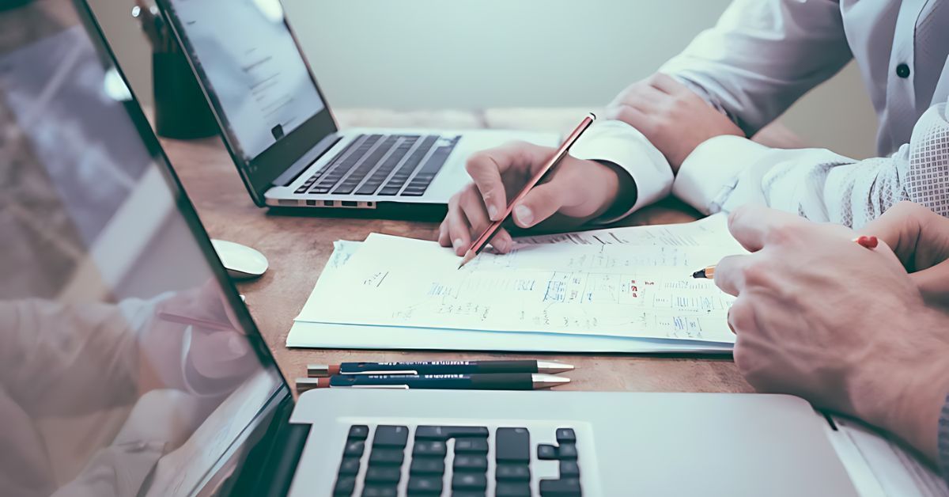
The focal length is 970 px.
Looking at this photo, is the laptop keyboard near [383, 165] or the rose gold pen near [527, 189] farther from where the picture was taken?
the laptop keyboard
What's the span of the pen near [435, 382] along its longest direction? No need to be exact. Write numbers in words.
fifteen centimetres
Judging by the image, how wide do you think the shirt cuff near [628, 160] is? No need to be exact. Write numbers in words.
eight centimetres
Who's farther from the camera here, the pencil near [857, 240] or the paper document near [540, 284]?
the paper document
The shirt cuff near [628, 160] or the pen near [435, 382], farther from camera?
the shirt cuff
